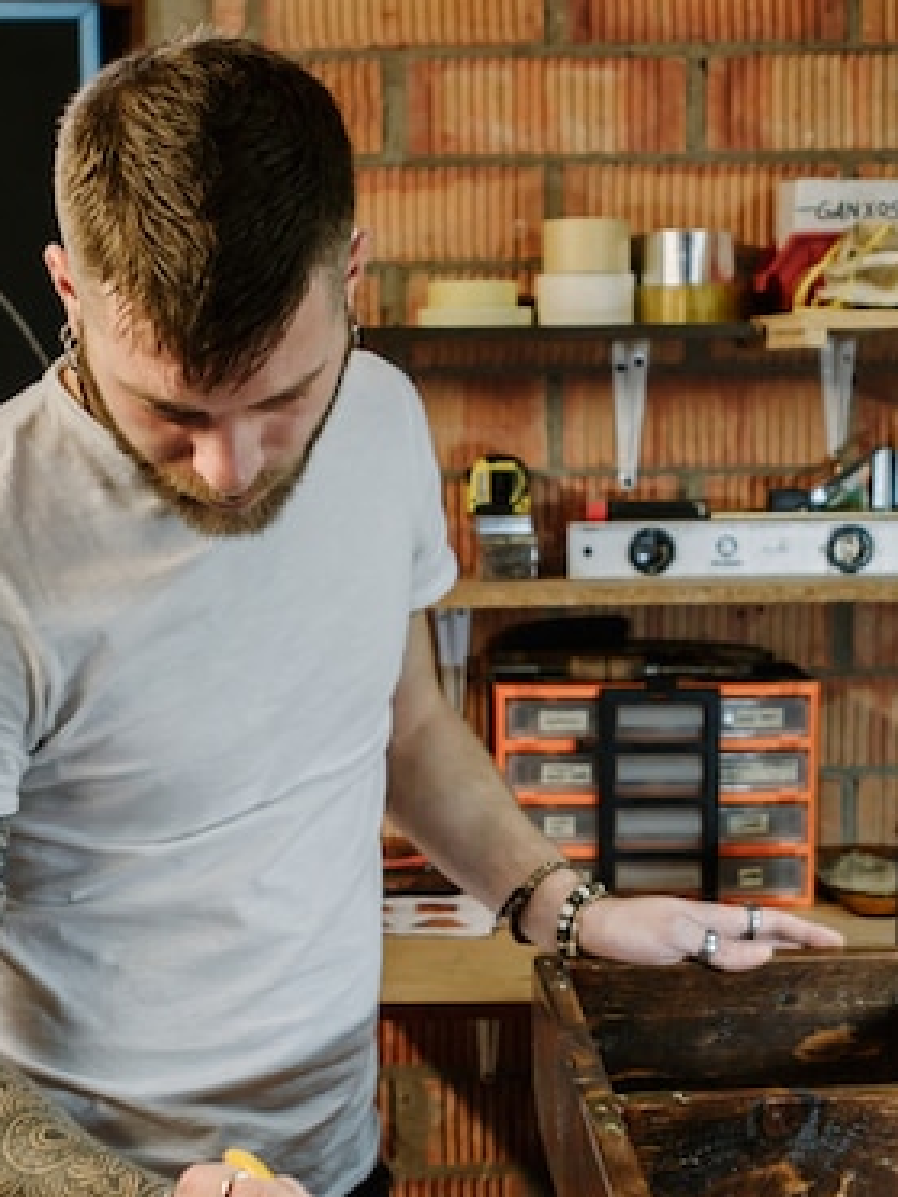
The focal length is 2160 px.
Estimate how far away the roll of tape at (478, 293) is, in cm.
290.2
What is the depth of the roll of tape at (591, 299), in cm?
289.8
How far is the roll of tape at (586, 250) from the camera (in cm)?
289.8
